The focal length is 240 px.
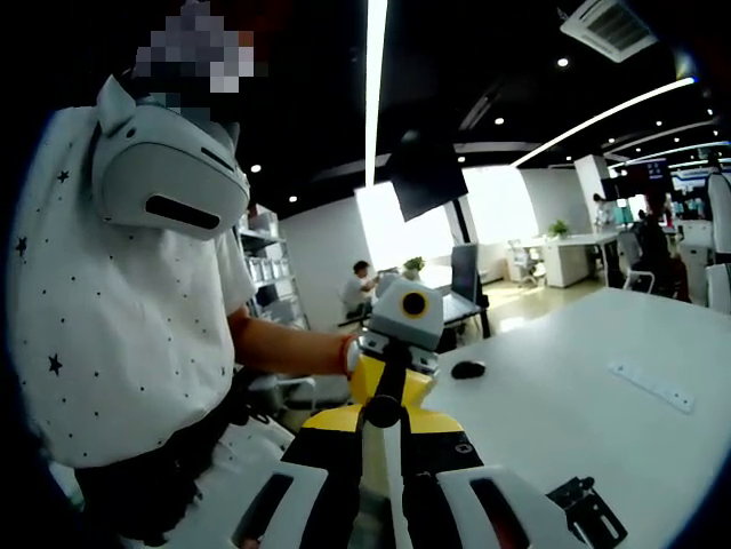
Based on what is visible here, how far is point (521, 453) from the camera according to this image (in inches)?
11.98

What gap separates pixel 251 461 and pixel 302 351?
202 mm

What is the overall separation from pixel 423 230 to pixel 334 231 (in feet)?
5.270

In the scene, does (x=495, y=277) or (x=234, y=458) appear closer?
(x=234, y=458)

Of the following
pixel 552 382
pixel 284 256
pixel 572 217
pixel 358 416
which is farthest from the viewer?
pixel 572 217

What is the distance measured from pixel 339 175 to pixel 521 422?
4131mm

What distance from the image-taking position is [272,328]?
37.5cm

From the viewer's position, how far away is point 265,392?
164.8 cm

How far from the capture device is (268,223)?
2.622m

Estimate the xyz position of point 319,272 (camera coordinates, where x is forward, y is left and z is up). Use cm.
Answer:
(429.9, 104.5, 37.4)

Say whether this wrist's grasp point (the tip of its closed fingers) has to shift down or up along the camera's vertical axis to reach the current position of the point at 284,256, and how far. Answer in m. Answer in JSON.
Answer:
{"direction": "up", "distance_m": 0.588}

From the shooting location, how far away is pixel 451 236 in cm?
420.3

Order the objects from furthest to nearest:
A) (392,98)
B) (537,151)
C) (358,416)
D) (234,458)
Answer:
(537,151) → (392,98) → (234,458) → (358,416)

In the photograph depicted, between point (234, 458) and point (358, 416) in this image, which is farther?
point (234, 458)

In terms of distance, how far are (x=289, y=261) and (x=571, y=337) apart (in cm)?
320.3

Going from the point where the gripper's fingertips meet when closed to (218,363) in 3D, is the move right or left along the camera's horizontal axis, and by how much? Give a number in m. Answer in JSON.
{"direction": "left", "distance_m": 0.173}

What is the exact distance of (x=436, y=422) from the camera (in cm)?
8.7

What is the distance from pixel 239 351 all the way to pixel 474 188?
5.174 meters

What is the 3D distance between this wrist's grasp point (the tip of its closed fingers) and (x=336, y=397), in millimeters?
1368

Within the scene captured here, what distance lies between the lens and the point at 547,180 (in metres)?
4.260

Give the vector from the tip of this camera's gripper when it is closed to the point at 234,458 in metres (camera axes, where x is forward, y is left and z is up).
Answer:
(0.032, 0.136, -0.090)

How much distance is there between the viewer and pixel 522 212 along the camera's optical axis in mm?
4395

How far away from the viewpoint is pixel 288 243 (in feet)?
14.120

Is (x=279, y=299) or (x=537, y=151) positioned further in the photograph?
(x=537, y=151)

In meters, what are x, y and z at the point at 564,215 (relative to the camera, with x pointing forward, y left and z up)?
(4.250, -4.418, 1.835)

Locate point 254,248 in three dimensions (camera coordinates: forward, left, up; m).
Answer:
(2.752, 1.549, 0.564)

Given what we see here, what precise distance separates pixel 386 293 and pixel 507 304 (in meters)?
3.689
